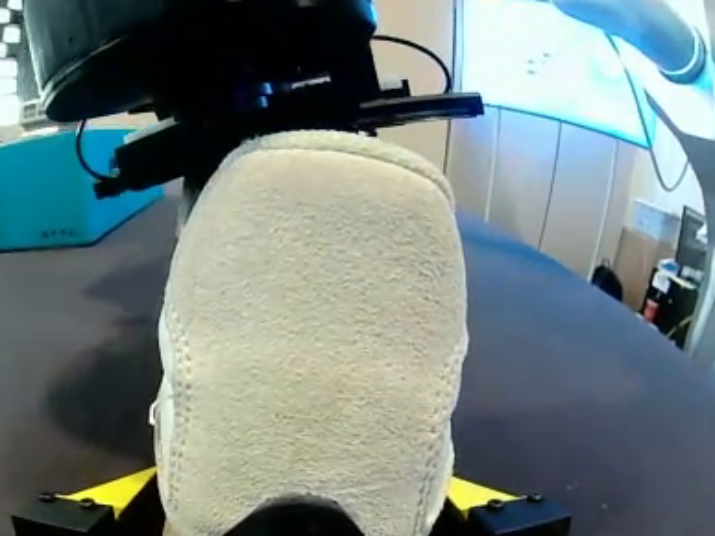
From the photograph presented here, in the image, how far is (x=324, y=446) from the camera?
0.065 m

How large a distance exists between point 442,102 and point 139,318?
0.767ft

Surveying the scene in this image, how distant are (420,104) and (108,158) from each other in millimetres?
456

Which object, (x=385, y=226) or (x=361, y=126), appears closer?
(x=385, y=226)

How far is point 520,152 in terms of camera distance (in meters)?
2.284

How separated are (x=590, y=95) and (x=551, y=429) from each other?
198.4cm

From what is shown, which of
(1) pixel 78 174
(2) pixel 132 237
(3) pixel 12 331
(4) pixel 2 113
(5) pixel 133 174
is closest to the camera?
(5) pixel 133 174

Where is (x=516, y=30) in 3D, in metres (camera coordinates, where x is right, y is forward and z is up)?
(0.883, 1.678, 1.276)

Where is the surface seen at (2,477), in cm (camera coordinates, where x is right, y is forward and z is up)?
(-14.4, 9.3, -8.2)

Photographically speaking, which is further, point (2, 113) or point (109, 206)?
point (2, 113)

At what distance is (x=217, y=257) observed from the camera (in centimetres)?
6.8

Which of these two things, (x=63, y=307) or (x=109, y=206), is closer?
(x=63, y=307)

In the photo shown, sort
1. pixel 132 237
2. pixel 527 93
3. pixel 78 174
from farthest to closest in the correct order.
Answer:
pixel 527 93 > pixel 132 237 > pixel 78 174

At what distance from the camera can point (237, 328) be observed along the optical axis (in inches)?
2.63

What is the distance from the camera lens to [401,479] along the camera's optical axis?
67 mm

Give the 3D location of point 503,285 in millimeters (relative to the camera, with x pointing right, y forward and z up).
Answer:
(158, 401, -15)

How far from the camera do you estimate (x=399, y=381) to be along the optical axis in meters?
0.069

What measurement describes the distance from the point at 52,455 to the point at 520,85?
2.171 meters

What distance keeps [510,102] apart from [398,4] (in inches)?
33.83

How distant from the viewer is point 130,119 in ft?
7.262

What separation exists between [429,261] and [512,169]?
2.533m

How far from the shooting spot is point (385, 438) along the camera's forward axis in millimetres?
67

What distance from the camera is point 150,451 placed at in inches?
5.27
